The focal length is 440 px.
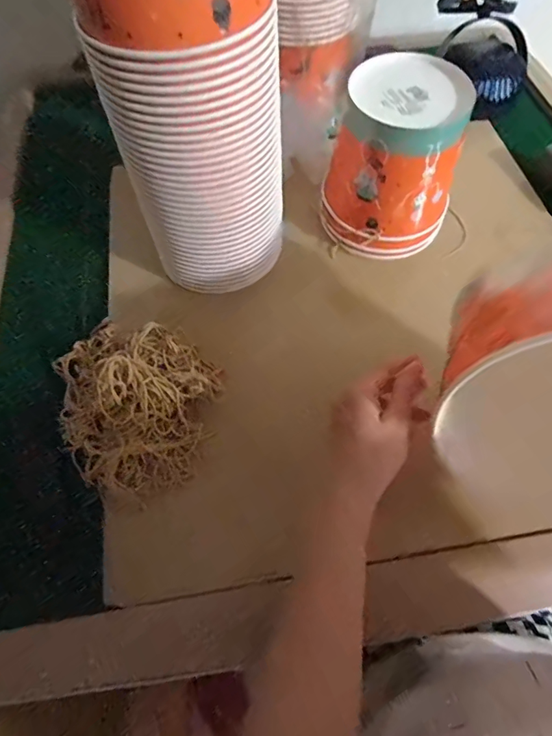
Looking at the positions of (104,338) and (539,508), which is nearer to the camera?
(539,508)

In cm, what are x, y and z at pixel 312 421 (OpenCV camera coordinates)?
(4.1, 6.1, 50.1)

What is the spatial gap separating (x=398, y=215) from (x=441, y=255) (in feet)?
0.336

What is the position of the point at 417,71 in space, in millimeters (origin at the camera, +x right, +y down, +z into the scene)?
(154, -323, 477)

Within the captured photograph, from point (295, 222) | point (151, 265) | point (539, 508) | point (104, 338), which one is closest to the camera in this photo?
point (539, 508)

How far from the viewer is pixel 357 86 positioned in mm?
454

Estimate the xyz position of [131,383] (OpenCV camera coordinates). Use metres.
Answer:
(-0.143, 0.016, 0.434)

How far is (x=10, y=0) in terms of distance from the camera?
0.756 meters

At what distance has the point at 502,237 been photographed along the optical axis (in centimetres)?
59.0

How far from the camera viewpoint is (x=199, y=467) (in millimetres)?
436

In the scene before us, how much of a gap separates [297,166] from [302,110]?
9.5 centimetres

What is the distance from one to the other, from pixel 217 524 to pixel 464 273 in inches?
16.94

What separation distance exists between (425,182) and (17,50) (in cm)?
80.5

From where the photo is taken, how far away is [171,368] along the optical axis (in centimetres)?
45.2

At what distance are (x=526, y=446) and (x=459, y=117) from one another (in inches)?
13.30

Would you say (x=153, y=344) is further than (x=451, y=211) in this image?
No

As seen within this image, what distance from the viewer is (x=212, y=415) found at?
0.457 m

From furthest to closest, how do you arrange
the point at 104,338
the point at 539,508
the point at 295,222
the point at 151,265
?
1. the point at 295,222
2. the point at 151,265
3. the point at 104,338
4. the point at 539,508

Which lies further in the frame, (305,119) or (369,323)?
(305,119)

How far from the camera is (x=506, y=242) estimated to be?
58.7cm

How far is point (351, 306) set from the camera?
0.547 metres

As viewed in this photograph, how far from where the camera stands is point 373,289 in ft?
1.787

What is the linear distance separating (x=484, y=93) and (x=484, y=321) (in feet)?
1.787
